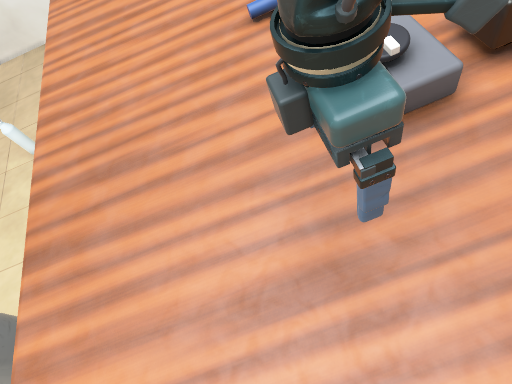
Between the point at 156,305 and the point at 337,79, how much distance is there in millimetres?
322

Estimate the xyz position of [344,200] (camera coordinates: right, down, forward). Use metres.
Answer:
(0.104, 0.010, 0.398)

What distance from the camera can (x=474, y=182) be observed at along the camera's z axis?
368 millimetres

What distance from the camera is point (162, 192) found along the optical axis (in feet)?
1.568

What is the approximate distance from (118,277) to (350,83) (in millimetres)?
364

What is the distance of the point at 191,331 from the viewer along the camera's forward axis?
1.209 ft

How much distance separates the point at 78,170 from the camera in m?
0.548

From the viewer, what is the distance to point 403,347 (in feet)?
1.016

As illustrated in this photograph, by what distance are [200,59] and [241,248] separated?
38.0 centimetres

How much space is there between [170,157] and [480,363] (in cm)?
43.5

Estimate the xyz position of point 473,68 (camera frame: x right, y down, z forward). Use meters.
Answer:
(0.285, -0.162, 0.444)

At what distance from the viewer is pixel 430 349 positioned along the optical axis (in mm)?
304

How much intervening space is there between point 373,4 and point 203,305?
1.070 ft

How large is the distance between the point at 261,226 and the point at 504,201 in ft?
0.851

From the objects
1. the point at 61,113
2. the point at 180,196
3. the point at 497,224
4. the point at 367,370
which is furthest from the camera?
the point at 61,113

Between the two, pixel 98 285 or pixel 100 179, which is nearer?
pixel 98 285

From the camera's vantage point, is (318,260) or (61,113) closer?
(318,260)

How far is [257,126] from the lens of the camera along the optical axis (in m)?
0.493

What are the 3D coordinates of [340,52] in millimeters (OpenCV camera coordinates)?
(45, -75, 181)

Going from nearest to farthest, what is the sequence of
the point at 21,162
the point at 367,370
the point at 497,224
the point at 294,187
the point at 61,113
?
1. the point at 367,370
2. the point at 497,224
3. the point at 294,187
4. the point at 61,113
5. the point at 21,162

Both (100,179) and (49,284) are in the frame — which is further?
(100,179)

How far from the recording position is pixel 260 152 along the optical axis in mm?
467

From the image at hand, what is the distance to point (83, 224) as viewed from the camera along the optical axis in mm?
487
